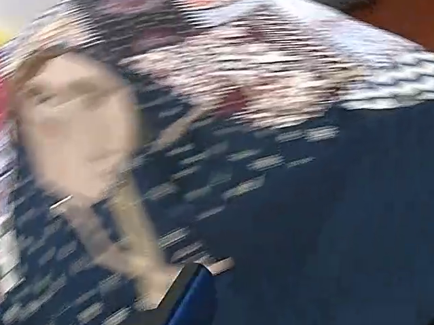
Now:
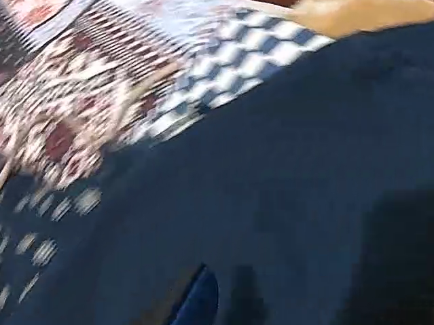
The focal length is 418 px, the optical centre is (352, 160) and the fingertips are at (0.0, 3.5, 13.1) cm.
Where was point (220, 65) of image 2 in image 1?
[401, 79]
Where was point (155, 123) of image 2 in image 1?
[342, 106]
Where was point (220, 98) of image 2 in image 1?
[404, 101]
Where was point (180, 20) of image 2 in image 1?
[357, 41]
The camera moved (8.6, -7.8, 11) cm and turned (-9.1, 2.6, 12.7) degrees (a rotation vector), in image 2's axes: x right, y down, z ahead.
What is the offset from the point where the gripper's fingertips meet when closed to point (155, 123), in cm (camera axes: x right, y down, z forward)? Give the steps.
Same point in image 1: (342, 106)
Lens distortion: too large to triangulate
Estimated depth ~ 24.9 cm
Right of the camera ~ -12.7 cm
Down from the camera ~ -2.4 cm
Offset = (right, down, depth) - fingertips = (-12.7, -2.4, 24.9) - (0.0, 3.5, 13.1) = (-12.7, -5.9, 11.8) cm
Between the fingers? no
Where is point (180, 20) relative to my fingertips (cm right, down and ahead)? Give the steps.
Same point in image 1: (357, 41)
Lens distortion: too large to triangulate
Estimated depth ~ 28.9 cm
Right of the camera ~ -13.2 cm
Down from the camera ~ -10.8 cm
Offset = (right, down, depth) - fingertips = (-13.2, -10.8, 28.9) - (0.0, 3.5, 13.1) = (-13.2, -14.3, 15.8) cm
Between the fingers? no
